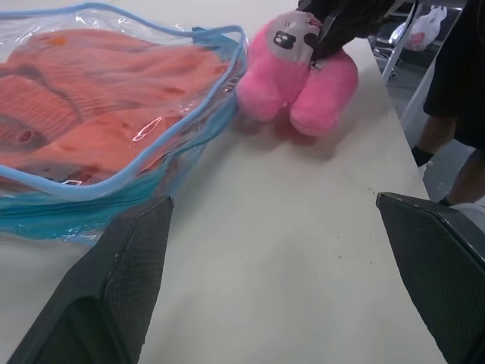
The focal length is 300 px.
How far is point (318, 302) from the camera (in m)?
0.126
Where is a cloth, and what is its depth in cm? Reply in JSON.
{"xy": [89, 96], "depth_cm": 17.3}
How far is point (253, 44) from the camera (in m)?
0.207
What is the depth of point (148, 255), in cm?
7.5
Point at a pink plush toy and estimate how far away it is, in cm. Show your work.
Position in the image: (282, 77)
Endpoints: (248, 56), (355, 88)
Apparent span = √((355 - 248)² + (88 - 56)²) = 112 px
Real span ≈ 7.9 cm
Depth = focal length · real span / apparent span = 300 · 7.9 / 112 = 21.2 cm
